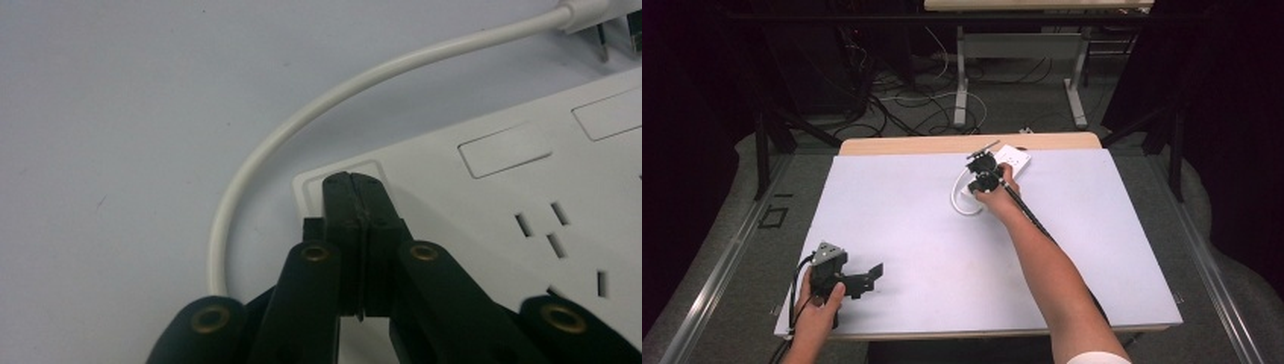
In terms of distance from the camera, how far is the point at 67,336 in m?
0.132

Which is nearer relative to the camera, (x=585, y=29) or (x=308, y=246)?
(x=308, y=246)

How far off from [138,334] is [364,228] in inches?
4.31

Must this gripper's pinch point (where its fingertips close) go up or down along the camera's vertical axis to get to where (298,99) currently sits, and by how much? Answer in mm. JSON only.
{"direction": "up", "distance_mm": 49}

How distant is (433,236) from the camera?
0.110 metres

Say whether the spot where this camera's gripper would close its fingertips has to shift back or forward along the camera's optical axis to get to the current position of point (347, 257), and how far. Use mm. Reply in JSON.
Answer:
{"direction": "back", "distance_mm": 34}

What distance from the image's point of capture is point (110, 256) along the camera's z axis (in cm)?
14.2

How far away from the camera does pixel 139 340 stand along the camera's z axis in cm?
12.9

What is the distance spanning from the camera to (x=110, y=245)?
0.144m

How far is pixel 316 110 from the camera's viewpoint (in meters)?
0.138

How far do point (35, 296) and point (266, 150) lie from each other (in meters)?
0.116

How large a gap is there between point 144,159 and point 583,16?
0.666 feet

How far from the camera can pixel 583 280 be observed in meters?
0.102

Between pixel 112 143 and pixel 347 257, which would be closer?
pixel 347 257

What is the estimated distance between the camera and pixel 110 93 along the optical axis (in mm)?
173

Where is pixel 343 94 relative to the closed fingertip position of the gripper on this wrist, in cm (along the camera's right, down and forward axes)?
(0.1, -4.5, 2.4)

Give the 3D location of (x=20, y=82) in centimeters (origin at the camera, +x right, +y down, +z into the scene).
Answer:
(-16.6, -5.5, 18.1)

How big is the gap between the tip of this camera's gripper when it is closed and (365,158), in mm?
21

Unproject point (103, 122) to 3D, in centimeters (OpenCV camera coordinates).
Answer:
(-11.0, -3.1, 16.7)

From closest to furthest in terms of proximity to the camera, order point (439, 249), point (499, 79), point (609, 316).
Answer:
point (439, 249) < point (609, 316) < point (499, 79)

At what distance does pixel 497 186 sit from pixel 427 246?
5.6 centimetres

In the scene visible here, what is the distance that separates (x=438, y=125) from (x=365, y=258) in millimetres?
95

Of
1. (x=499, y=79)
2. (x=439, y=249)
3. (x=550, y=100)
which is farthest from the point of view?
(x=499, y=79)

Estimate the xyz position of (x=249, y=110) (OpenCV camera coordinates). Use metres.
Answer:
(-0.035, -0.036, 0.162)

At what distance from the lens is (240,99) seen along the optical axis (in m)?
0.165

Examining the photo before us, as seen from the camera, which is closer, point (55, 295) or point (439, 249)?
point (439, 249)

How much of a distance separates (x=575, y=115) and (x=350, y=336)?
0.370 feet
